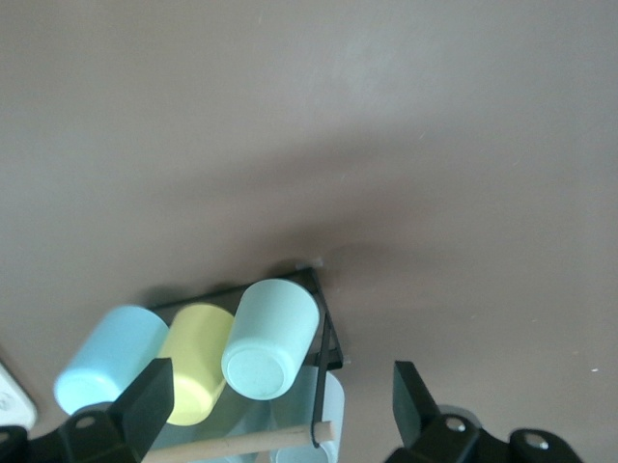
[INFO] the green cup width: 6.6 cm
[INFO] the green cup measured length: 10.0 cm
